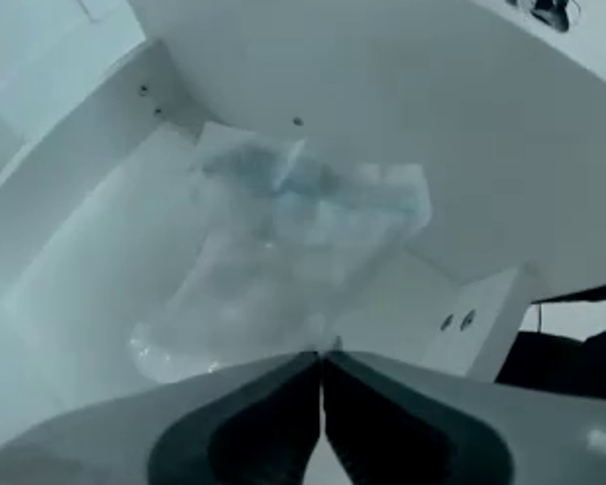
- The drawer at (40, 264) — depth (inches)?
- About 8.9 in.
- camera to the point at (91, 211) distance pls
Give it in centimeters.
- About 23.9 cm.
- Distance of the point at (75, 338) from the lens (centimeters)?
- About 21.2 cm.
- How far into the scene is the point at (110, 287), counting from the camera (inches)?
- About 8.8 in.
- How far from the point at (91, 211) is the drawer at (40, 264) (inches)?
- About 2.8 in.
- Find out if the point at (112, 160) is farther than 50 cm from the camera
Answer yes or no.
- No.
